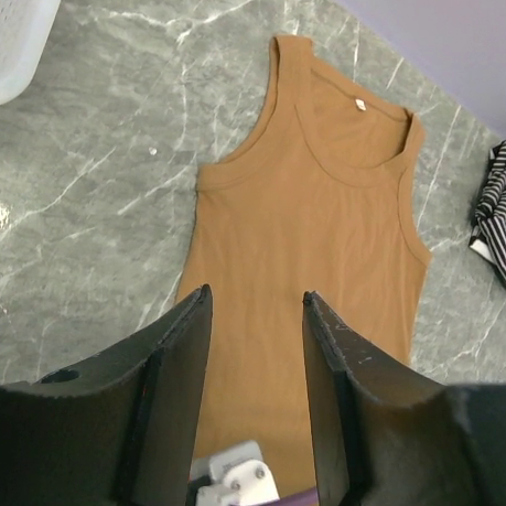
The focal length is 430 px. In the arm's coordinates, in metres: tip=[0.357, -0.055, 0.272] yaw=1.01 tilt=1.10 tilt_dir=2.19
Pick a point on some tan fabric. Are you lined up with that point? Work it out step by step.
Tan fabric: at (305, 210)
Spot straight below the gripper: (81, 289)
Offset right in the picture ≈ 0.237 m
Offset up in the picture ≈ 0.092 m
Picture right, in the arm's axes = (cos(yaw), sin(yaw)) = (cos(1.01), sin(1.01)) = (0.532, 0.847)
Picture up, in the arm's axes = (-sin(yaw), cos(yaw)) = (-0.847, 0.532)
Move = offset right × picture right + offset up × picture up = 0.237 × (0.532, 0.847) + 0.092 × (-0.847, 0.532) = (0.048, 0.250) m
Target = tip + move = (0.357, -0.055) + (0.048, 0.250) = (0.405, 0.195) m
Distance to move = √(0.048² + 0.250²) = 0.255 m
Lined up (within 0.02 m)? 0.255 ≥ 0.02, so no
